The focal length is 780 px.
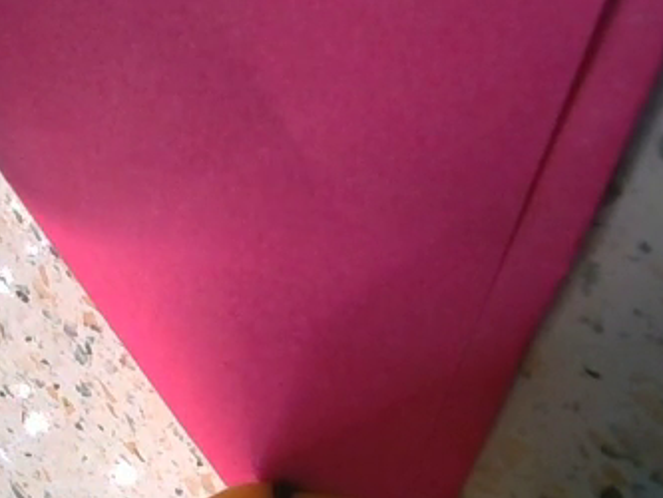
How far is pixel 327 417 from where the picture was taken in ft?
0.264

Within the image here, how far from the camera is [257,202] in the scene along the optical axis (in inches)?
2.83

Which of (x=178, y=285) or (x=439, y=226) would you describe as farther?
(x=178, y=285)

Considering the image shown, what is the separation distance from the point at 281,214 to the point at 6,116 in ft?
0.130

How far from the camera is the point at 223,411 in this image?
9.0cm

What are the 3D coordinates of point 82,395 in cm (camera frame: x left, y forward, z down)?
(3.6, 11.1, 2.1)

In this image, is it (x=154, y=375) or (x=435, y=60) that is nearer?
(x=435, y=60)

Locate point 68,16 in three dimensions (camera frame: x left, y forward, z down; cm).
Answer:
(2.6, 7.4, -2.3)

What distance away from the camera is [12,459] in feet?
0.441

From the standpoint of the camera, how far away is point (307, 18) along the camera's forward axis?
0.060 metres

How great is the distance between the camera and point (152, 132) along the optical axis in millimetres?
75

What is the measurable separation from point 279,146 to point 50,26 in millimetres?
28

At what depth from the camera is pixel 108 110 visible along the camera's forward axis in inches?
3.04

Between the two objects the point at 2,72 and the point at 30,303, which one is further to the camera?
the point at 30,303

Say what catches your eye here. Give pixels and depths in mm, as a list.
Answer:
- paper (303,154): 66 mm

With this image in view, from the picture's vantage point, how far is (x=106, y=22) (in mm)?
71

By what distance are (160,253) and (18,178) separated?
25mm

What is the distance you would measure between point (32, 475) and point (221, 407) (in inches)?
2.41
